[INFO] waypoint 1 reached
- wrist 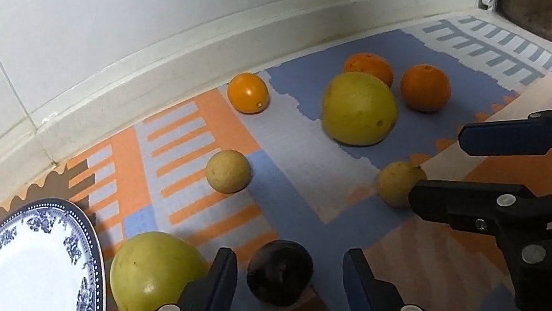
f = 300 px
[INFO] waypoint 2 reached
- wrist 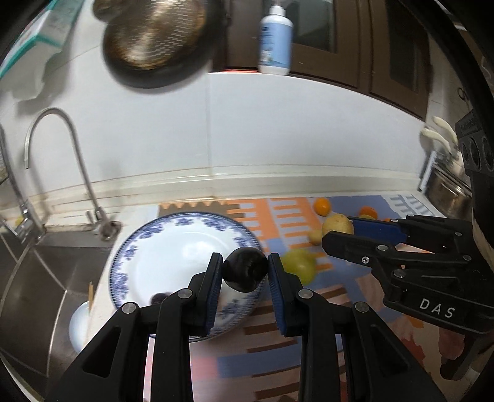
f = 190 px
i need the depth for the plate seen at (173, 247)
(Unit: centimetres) Looks like 26.8 cm.
